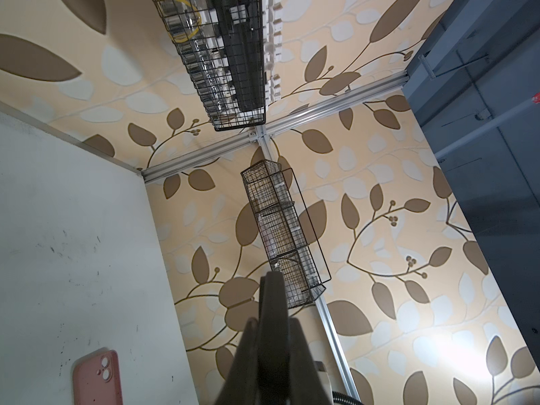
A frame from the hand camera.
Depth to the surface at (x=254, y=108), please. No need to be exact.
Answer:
35 cm
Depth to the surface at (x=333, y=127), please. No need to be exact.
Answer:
79 cm
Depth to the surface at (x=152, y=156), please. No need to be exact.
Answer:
71 cm
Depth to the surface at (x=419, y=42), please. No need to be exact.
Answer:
66 cm
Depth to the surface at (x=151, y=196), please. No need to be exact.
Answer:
79 cm
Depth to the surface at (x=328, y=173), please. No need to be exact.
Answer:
76 cm
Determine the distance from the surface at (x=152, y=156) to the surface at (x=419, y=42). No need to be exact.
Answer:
87 cm
